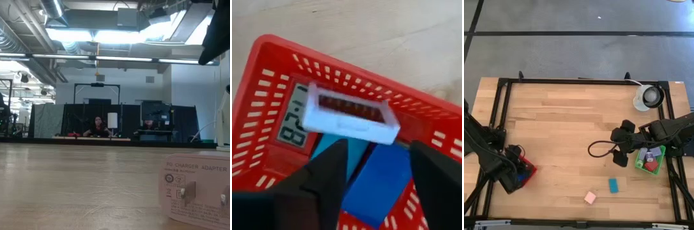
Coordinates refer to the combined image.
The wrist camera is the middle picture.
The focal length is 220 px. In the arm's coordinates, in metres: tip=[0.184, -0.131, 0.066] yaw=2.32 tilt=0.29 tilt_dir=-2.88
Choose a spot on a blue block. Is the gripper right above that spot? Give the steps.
Blue block: pixel (377, 179)
Going straight down, the gripper lands at: (366, 134)
Gap right in the picture ≈ 0.010 m
Gap up in the picture ≈ -0.036 m
Picture right, in the arm's axes = (cos(yaw), sin(yaw)) = (cos(2.32), sin(2.32)) = (-0.681, 0.732)
Picture up, in the arm's axes = (-sin(yaw), cos(yaw)) = (-0.732, -0.681)
Move = gap right × picture right + gap up × picture up = 0.010 × (-0.681, 0.732) + (-0.036) × (-0.732, -0.681) = (0.020, 0.032) m
Goal = tip + move = (0.184, -0.131) + (0.020, 0.032) = (0.204, -0.099) m
Distance to move = √(0.020² + 0.032²) = 0.038 m
Lined up (within 0.02 m)? 0.038 ≥ 0.02, so no
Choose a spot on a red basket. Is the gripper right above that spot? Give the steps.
Red basket: pixel (268, 75)
Going straight down, the gripper lands at: (366, 134)
Gap right in the picture ≈ -0.064 m
Gap up in the picture ≈ 0.039 m
Picture right, in the arm's axes = (cos(yaw), sin(yaw)) = (cos(2.32), sin(2.32)) = (-0.681, 0.732)
Picture up, in the arm's axes = (-sin(yaw), cos(yaw)) = (-0.732, -0.681)
Move = gap right × picture right + gap up × picture up = -0.064 × (-0.681, 0.732) + 0.039 × (-0.732, -0.681) = (0.015, -0.073) m
Goal = tip + move = (0.184, -0.131) + (0.015, -0.073) = (0.199, -0.204) m
Distance to move = √(0.015² + (-0.073)²) = 0.075 m
Lined up (within 0.02 m)? 0.075 ≥ 0.02, so no
